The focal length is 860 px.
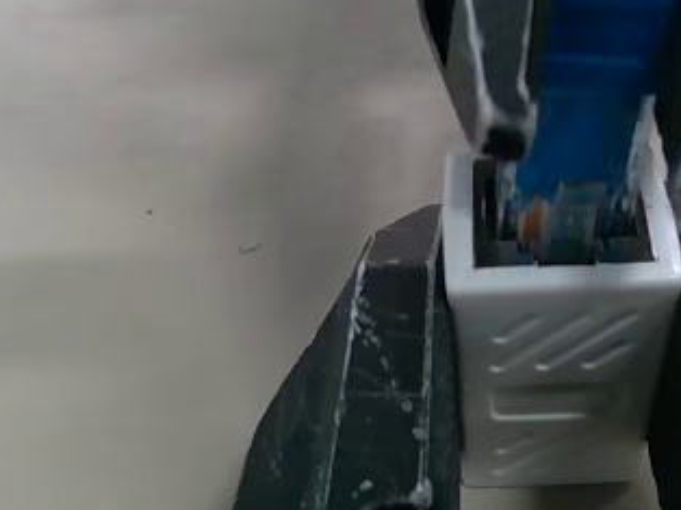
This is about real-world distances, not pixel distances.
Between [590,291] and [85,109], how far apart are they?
9.9 cm

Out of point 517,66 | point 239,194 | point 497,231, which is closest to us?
point 517,66

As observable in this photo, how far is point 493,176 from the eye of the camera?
0.08 metres

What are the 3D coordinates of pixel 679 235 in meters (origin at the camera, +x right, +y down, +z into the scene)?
(0.031, -0.002, 0.075)

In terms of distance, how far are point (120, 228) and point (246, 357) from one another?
0.03m

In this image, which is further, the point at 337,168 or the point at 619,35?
the point at 337,168

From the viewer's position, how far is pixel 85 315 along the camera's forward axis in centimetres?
11.3

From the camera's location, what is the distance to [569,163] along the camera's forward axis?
72 mm

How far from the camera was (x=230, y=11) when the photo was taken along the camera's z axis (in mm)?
159

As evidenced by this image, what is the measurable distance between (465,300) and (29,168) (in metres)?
0.09

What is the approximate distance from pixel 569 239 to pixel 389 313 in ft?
0.06

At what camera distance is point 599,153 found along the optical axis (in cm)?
7.2

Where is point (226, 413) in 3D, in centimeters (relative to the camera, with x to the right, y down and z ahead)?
(-1.2, 1.8, 10.0)

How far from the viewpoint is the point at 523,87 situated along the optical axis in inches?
2.42

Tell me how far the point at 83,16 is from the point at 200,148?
0.05 metres

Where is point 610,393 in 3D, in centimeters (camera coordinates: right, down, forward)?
(2.5, 1.3, 7.9)

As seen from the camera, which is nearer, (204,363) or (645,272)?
(645,272)

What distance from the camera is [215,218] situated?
0.401 ft

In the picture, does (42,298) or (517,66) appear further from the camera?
(42,298)

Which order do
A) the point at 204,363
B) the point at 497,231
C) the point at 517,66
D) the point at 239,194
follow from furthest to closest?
the point at 239,194, the point at 204,363, the point at 497,231, the point at 517,66

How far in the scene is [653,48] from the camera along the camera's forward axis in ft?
0.21

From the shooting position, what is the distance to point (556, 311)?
73mm

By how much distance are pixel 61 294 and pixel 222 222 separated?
0.02 m
